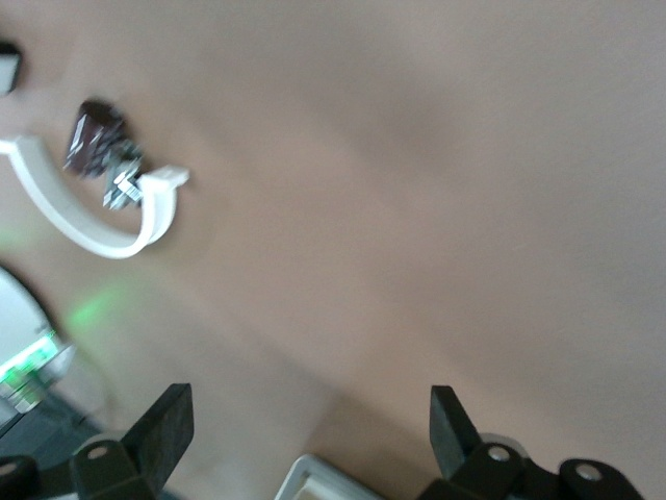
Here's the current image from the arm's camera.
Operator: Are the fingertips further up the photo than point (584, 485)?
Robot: Yes
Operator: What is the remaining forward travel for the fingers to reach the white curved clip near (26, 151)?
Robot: 20 centimeters
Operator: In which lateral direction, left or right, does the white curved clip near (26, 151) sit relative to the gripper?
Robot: Left
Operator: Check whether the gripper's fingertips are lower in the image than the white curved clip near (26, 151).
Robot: Yes
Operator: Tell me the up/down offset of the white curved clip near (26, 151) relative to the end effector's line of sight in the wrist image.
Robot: 14 centimeters up
